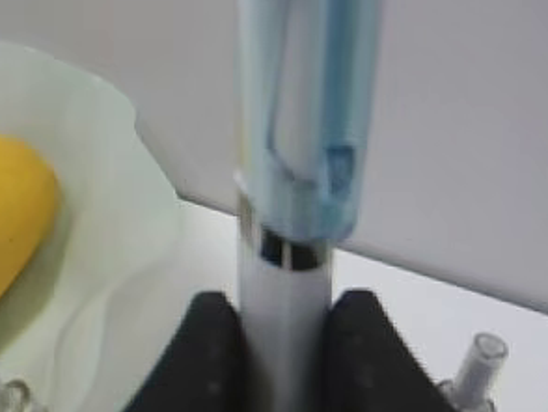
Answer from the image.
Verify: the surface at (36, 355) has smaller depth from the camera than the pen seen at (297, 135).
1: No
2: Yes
1
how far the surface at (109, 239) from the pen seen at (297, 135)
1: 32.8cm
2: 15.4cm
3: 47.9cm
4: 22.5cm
4
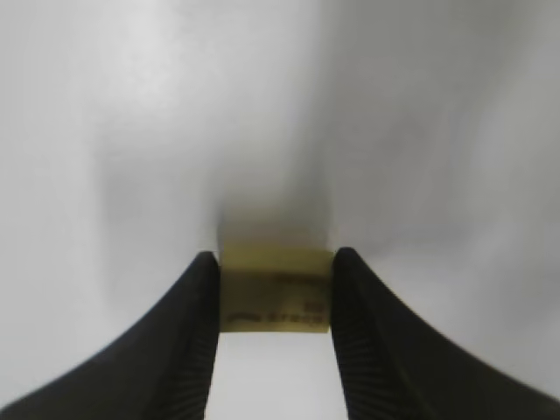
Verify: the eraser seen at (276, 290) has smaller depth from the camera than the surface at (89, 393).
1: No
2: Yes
1
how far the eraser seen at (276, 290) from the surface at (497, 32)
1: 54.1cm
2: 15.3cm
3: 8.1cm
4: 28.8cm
3
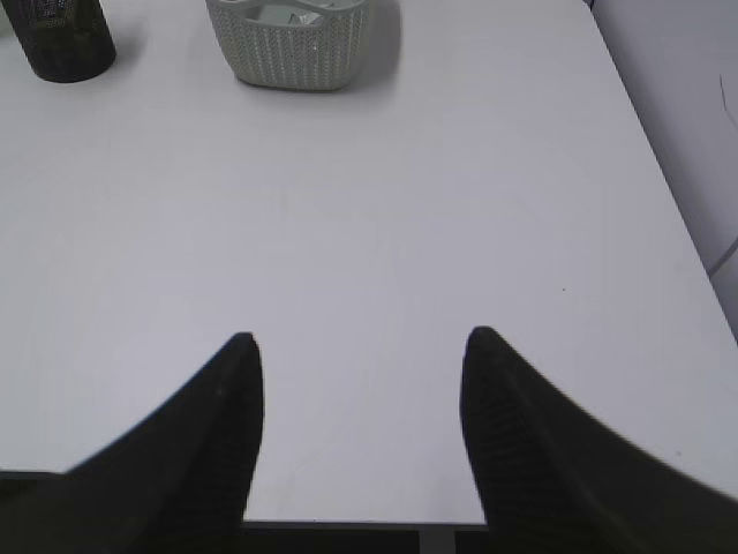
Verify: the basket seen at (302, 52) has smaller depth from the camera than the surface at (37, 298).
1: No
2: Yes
1
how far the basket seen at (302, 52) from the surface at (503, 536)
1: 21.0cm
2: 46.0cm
2
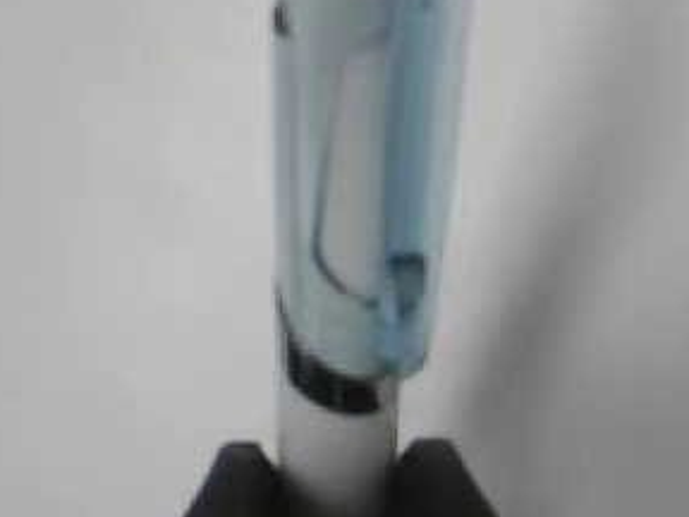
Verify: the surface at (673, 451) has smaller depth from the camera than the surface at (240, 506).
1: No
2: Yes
1
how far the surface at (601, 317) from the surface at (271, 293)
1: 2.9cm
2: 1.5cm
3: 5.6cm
3
